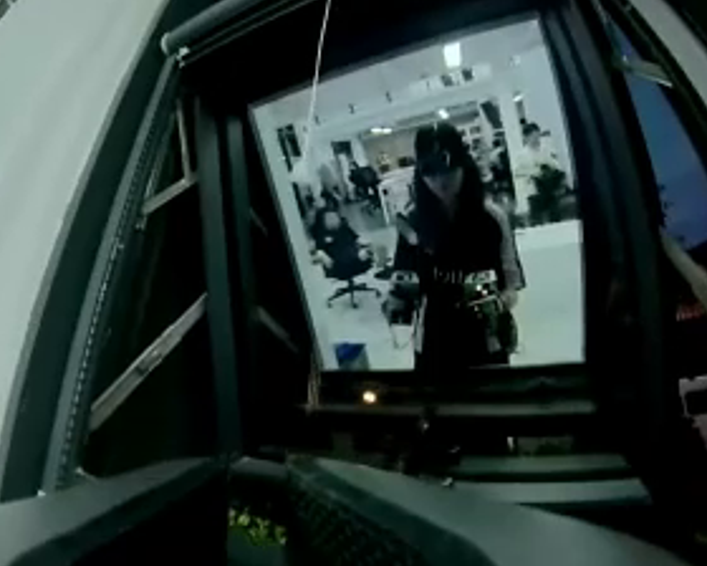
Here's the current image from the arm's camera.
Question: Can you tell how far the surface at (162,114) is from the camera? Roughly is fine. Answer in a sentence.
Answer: The estimated depth of the surface at (162,114) from the camera is 0.57 m.

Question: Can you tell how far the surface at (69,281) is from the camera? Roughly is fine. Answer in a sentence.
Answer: The estimated depth of the surface at (69,281) from the camera is 0.41 m.

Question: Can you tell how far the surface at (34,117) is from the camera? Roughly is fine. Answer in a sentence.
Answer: The estimated depth of the surface at (34,117) from the camera is 0.38 m.

